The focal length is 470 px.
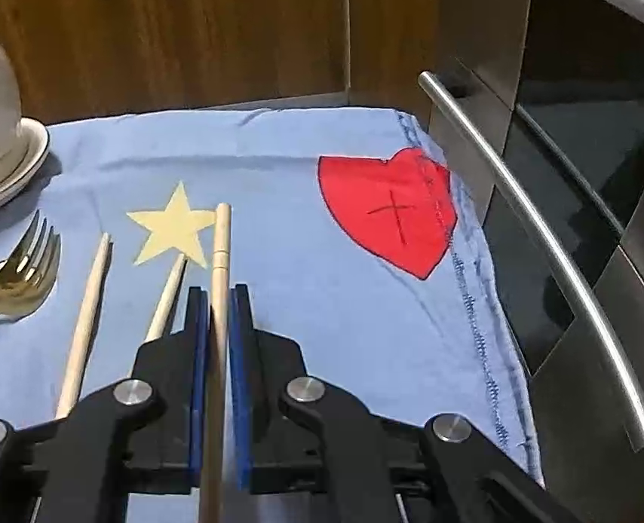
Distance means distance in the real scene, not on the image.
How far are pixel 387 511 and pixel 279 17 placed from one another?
42.47 inches

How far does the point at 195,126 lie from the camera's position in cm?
27.1

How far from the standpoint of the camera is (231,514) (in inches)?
5.09

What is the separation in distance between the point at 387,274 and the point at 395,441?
4.74 inches

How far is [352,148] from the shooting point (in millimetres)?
257

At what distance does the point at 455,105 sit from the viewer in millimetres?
500

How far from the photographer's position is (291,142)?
10.25 inches

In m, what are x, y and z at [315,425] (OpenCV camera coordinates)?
(0.000, 0.029, 0.079)

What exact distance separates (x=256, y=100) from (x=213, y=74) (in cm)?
13.4

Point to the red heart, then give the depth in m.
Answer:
(392, 209), 0.222 m

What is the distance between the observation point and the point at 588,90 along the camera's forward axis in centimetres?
32.4

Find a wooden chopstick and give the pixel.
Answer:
[219, 267]

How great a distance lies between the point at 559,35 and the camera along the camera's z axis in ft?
1.10

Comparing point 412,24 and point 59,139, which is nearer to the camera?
point 59,139

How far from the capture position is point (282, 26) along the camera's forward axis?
3.212 ft

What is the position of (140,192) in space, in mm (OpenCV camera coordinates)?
(-94, -35, 227)

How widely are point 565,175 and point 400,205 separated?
260mm

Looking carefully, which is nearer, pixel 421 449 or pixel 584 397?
pixel 421 449

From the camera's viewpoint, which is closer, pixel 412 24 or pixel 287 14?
pixel 412 24
